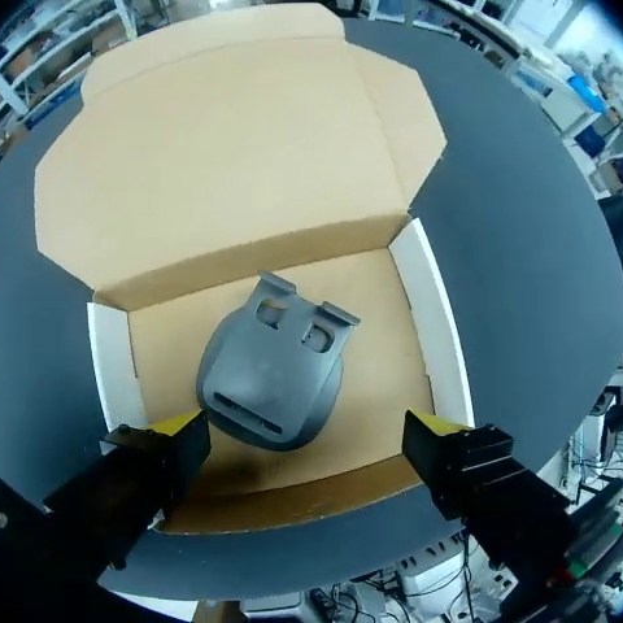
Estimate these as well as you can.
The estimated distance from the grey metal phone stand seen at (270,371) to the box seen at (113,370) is 0.10 m.
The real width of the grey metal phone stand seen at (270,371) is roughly 0.08 m.
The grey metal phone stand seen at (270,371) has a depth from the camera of 0.15 m.
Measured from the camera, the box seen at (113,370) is 0.13 m away.
